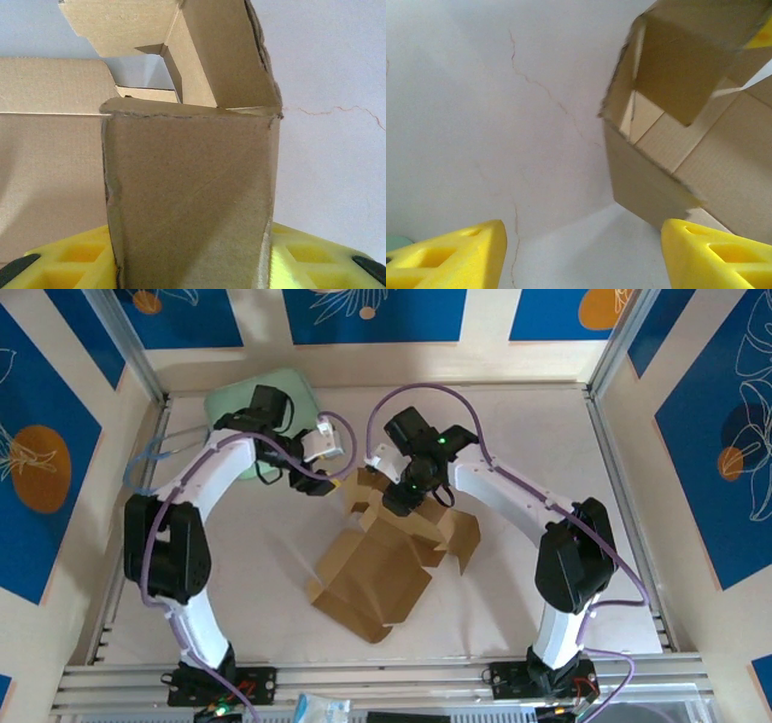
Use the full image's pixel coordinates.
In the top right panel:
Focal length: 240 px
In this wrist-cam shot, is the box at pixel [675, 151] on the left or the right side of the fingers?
right
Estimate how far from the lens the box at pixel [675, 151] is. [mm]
250 mm
